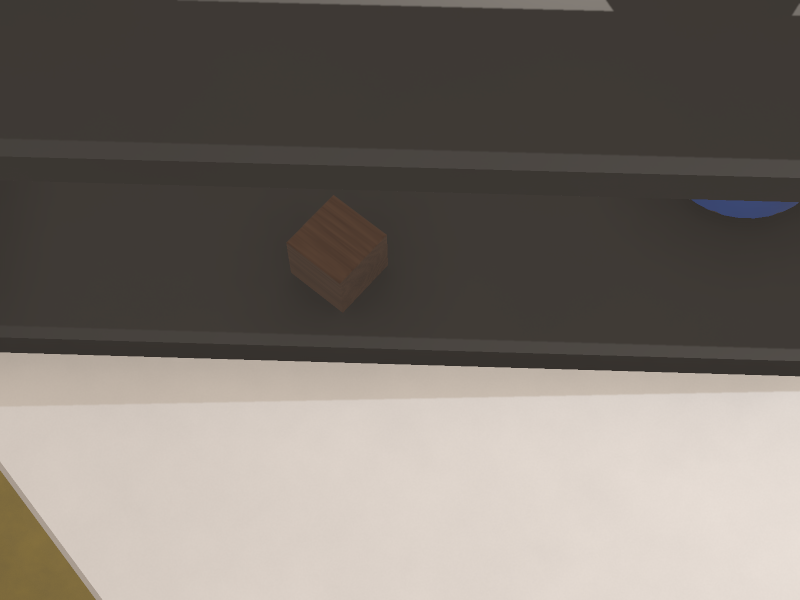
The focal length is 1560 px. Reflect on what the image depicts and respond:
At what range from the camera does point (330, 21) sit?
52.8cm

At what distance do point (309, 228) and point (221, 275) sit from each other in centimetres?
4.8

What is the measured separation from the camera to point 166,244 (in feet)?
2.16

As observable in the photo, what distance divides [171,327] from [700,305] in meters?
0.22

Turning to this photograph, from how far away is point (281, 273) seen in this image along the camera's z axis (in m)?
0.65

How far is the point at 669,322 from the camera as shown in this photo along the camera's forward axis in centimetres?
64.2

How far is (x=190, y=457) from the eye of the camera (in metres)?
0.64

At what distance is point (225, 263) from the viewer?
655 millimetres

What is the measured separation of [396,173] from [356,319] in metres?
0.15

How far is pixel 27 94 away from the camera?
1.694 ft

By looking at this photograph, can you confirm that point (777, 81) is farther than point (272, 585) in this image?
No

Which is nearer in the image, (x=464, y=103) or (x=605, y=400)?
(x=464, y=103)

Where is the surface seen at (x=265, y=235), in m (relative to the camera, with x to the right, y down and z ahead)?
(-0.057, -0.027, 0.660)

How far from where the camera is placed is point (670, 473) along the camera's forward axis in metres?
0.63

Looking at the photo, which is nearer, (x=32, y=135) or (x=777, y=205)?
(x=32, y=135)

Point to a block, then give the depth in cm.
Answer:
(337, 253), 62.4 cm

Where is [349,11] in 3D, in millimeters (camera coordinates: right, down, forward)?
(-17, -98, 529)

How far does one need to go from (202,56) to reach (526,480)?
221 mm
